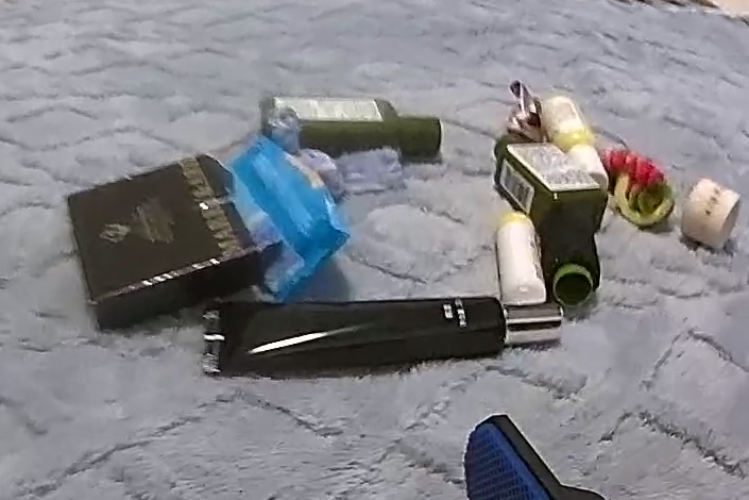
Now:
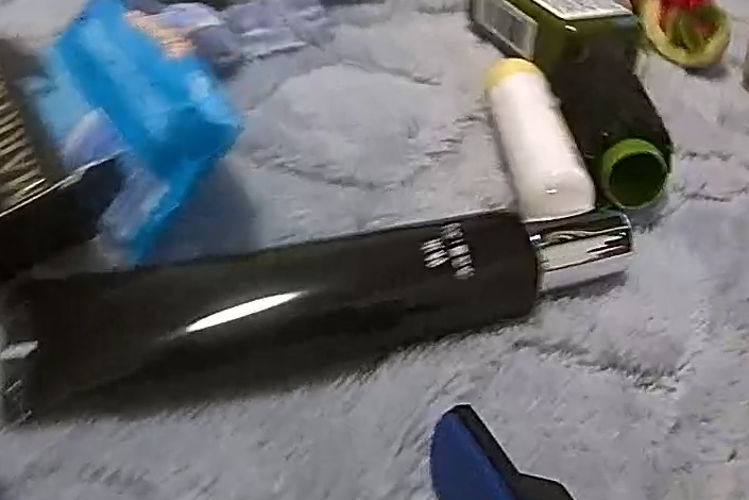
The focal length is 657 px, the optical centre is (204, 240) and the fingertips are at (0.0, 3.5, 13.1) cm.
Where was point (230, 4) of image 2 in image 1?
[341, 155]
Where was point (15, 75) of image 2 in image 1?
[216, 181]
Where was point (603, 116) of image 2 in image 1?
[559, 251]
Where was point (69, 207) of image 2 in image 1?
[252, 264]
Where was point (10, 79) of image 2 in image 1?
[213, 183]
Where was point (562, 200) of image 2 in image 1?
[527, 296]
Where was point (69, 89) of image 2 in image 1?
[244, 195]
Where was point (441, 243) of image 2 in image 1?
[452, 307]
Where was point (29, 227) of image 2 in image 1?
[225, 272]
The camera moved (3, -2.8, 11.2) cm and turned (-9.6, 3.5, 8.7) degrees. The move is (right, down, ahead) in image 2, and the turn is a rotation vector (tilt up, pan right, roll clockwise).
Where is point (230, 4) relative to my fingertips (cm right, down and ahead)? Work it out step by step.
Same point in image 1: (341, 155)
Lens distortion: small
Corrected for the turn = (341, 155) rotated by (9.6, -3.5, -8.7) degrees = (281, 24)
Disparity in x = 281 − 230 = 51 px
Pixels from centre = 281 − 204 = 77 px
Depth = (focal length × move right − pixels from centre × move ahead) / disparity = (657 × 3 − 77 × 11.2) / 51 = (1971 − 862.4) / 51 = 1108.6 / 51 = 21.7 cm
Right of the camera ≈ 0.9 cm
Down from the camera ≈ -8.2 cm
From the fingertips = (right, down, depth) − fingertips = (0.9, -8.2, 21.7) − (0.0, 3.5, 13.1) = (0.9, -11.7, 8.6) cm
Would the fingertips close on that exact spot? no
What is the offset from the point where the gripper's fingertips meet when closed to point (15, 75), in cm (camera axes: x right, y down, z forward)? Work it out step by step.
Same point in image 1: (216, 181)
Lens distortion: small
Corrected for the turn = (216, 181) rotated by (9.6, -3.5, -8.7) degrees = (158, 69)
Disparity in x = 158 − 15 = 143 px
Pixels from centre = 158 − 204 = -46 px
Depth = (focal length × move right − pixels from centre × move ahead) / disparity = (657 × 3 − (-46) × 11.2) / 143 = (1971 − (-515.2)) / 143 = 2486.2 / 143 = 17.4 cm
Right of the camera ≈ -5.2 cm
Down from the camera ≈ -4.6 cm
From the fingertips = (right, down, depth) − fingertips = (-5.2, -4.6, 17.4) − (0.0, 3.5, 13.1) = (-5.2, -8.1, 4.3) cm
Would the fingertips close on that exact spot? no
